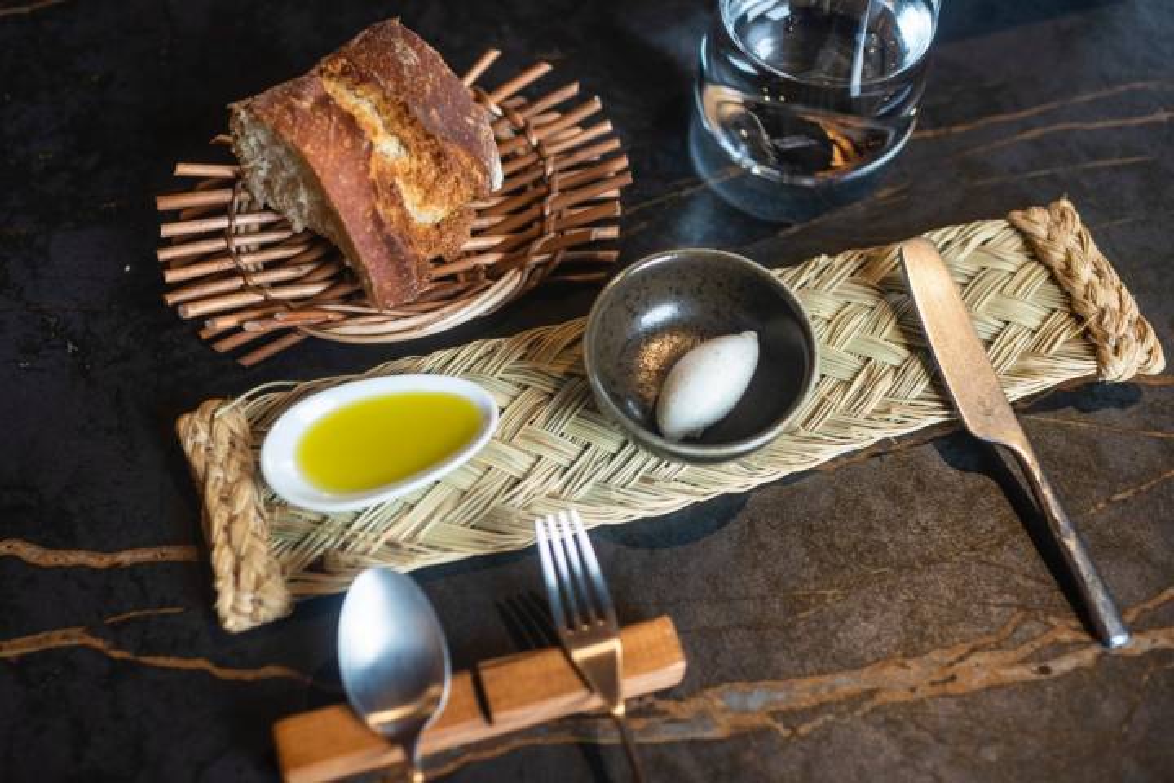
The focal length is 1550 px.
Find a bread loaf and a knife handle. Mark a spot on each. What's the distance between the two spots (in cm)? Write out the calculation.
Bread loaf: at (374, 157), depth ≈ 63.8 cm
Knife handle: at (1073, 553), depth ≈ 61.8 cm
Gap across the image ≈ 32.4 cm
Depth gap = 63.8 - 61.8 = 2.0 cm
Total distance = √(gap across the image² + depth gap²) = √(32.4² + 2.0²) = 32.5 cm
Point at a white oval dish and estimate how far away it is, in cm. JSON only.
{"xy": [349, 393], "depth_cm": 62.0}
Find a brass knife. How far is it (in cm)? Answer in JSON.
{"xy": [998, 418], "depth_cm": 63.5}
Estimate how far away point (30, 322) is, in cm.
68.8
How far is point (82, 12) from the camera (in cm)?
78.9
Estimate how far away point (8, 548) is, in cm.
63.2
